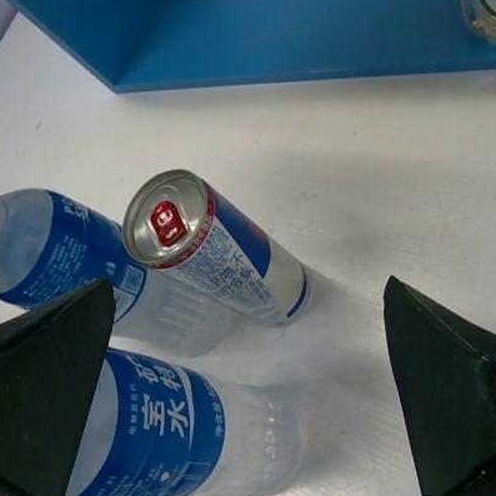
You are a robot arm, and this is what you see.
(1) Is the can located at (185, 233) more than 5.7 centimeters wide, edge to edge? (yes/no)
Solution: no
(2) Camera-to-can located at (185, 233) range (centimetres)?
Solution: about 23.5 centimeters
